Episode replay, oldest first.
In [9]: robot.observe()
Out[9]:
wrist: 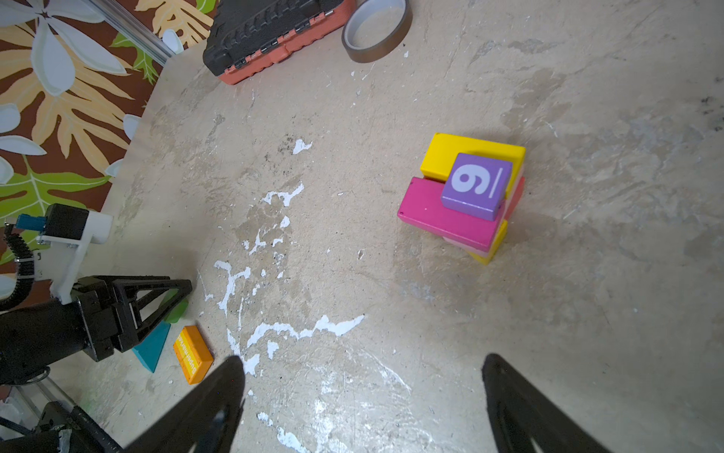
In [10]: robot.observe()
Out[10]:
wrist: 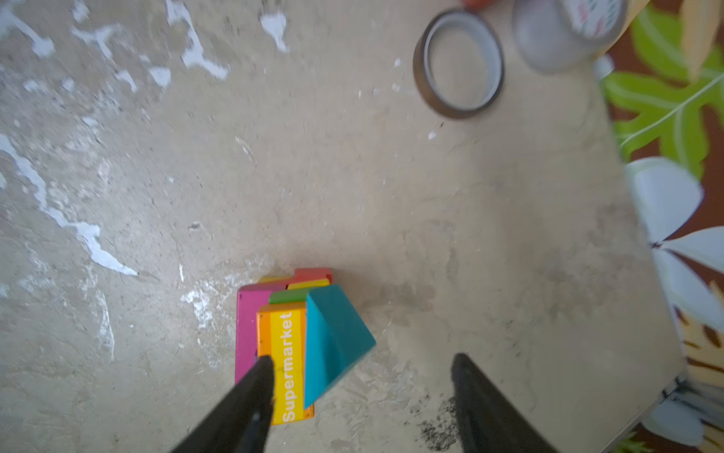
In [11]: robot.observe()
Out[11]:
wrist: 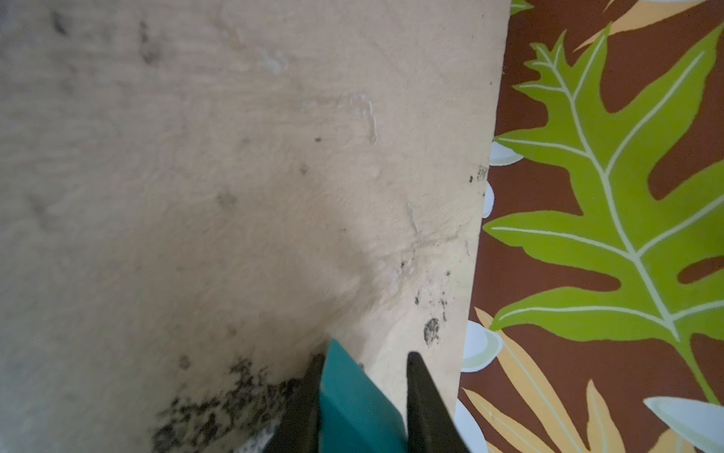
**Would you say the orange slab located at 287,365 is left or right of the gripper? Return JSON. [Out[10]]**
{"answer": "left"}

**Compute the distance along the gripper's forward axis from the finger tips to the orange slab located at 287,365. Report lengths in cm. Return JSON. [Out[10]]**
{"answer_cm": 3.0}

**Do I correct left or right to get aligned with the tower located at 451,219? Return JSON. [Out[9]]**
{"answer": "right"}

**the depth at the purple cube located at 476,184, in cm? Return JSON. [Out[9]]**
{"answer_cm": 14.2}

